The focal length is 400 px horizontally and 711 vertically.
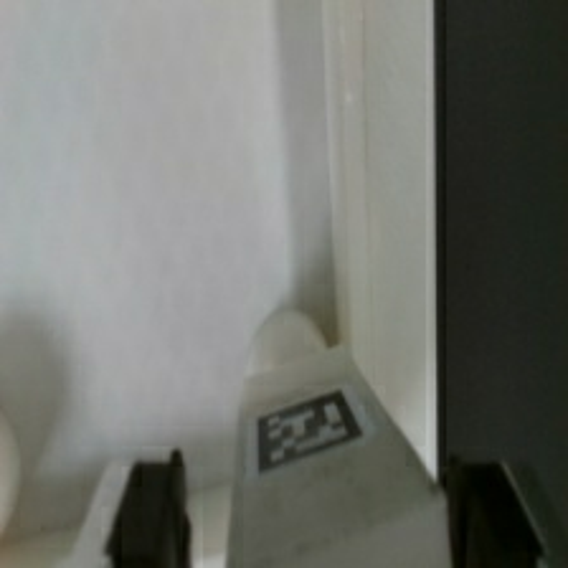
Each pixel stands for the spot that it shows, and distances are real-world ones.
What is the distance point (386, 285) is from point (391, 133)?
0.085 feet

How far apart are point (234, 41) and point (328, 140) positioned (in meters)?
0.037

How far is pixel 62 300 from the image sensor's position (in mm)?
139

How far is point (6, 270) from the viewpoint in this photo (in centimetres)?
13.5

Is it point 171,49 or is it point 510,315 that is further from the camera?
point 510,315

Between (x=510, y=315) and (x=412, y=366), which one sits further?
(x=510, y=315)

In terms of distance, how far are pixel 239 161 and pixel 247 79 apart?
0.051 feet

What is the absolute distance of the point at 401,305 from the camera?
4.94 inches

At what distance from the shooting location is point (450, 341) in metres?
0.159

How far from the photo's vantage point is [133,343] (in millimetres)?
143

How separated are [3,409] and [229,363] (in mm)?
79

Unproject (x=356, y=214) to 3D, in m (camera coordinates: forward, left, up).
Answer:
(0.120, -0.020, 0.011)

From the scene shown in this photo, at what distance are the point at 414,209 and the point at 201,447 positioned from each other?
9.0 cm

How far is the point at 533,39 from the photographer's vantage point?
147 mm

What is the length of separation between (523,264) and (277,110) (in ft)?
0.337

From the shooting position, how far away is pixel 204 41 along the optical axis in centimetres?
13.3

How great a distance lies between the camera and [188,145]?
137 mm

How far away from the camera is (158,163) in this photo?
0.136 m

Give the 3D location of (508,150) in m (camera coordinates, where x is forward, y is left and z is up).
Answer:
(0.151, -0.083, 0.027)

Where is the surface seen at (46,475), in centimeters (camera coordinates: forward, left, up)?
(14.6, 8.8, -4.0)

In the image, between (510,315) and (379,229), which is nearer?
(379,229)
